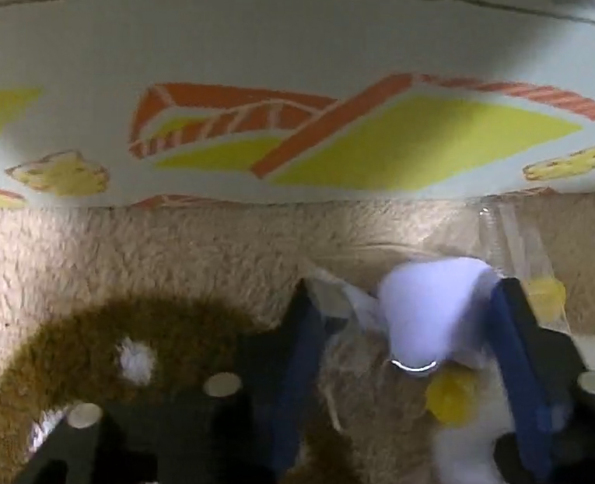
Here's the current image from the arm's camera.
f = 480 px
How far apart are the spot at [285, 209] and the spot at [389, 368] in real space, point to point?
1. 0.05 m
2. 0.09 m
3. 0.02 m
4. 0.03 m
1

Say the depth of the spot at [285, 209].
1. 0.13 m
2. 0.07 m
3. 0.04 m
1

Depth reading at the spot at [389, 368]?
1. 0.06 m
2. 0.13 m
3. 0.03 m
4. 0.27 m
2

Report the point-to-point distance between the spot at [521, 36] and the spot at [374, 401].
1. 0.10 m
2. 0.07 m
1

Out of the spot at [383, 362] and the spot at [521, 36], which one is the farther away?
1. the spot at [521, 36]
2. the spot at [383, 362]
2

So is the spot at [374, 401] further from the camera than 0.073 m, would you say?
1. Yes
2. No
1

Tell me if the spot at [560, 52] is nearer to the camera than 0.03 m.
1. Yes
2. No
2

